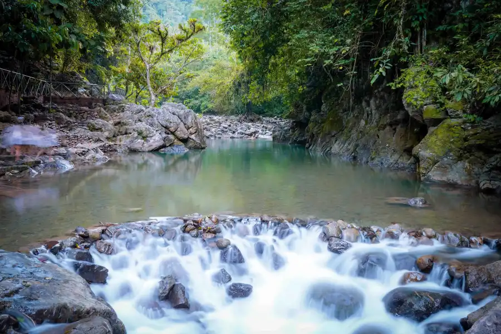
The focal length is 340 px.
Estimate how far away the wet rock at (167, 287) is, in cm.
430.9
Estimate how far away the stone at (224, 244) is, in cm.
519.1
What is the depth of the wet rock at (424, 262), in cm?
457.0
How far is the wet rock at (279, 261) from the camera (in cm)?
513.3
